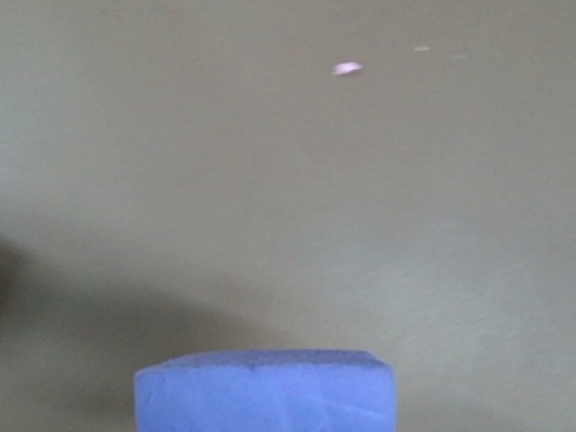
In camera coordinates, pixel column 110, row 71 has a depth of 31.5 centimetres.
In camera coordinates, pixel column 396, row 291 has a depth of 30.3 centimetres.
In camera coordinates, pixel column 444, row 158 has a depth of 31.4 centimetres.
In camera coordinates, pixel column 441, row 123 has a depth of 31.7 centimetres.
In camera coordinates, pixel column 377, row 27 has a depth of 32.4 centimetres.
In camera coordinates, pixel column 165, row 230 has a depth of 30.3 centimetres.
